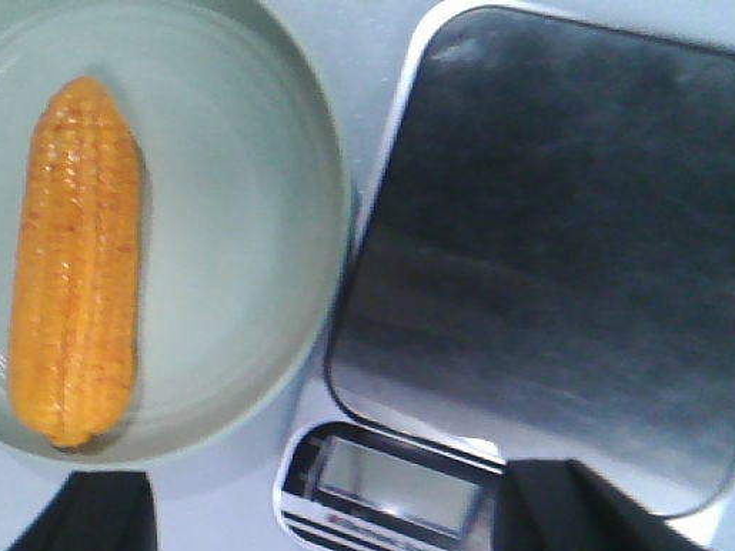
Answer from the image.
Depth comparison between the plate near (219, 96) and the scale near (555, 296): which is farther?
the plate
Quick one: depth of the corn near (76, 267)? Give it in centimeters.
24.8cm
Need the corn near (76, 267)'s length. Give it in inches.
5.2in
